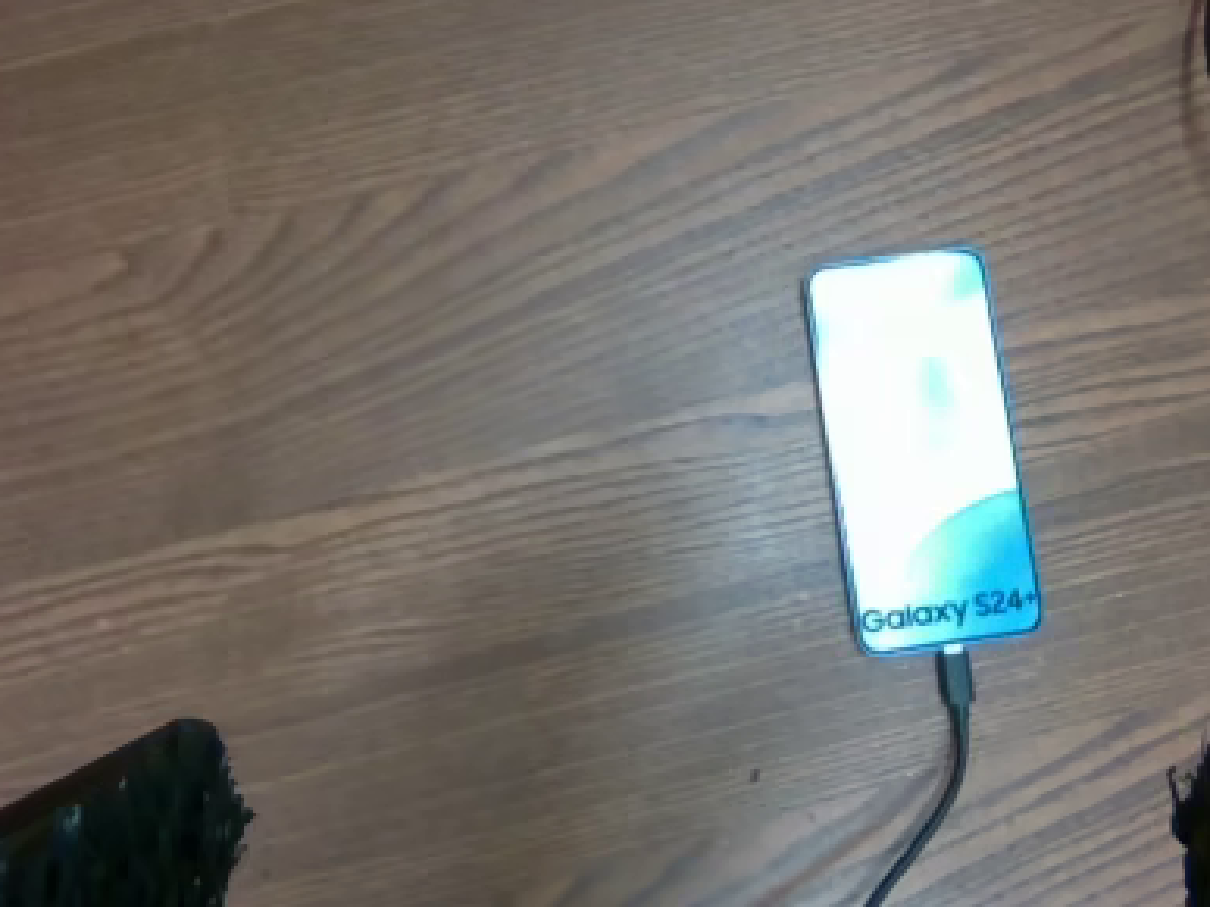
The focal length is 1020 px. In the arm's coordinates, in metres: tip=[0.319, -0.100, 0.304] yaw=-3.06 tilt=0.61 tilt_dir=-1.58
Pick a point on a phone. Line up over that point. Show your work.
Phone: at (905, 329)
Where the gripper would land: (677, 625)
Gap right in the image ≈ 0.090 m
Gap up in the image ≈ 0.119 m
Image right, in the arm's axes = (cos(yaw), sin(yaw)) = (cos(-3.06), sin(-3.06)) = (-0.997, -0.082)
Image up, in the arm's axes = (-sin(yaw), cos(yaw)) = (0.082, -0.997)
Move = gap right * image right + gap up * image up = 0.090 * (-0.997, -0.082) + 0.119 * (0.082, -0.997) = (-0.080, -0.126) m
New position = tip + move = (0.319, -0.100) + (-0.080, -0.126) = (0.239, -0.226) m
Distance to move = sqrt((-0.080)^2 + (-0.126)^2) = 0.149 m
Lined up to begin with (within 0.02 m)? 0.149 >= 0.02, so no
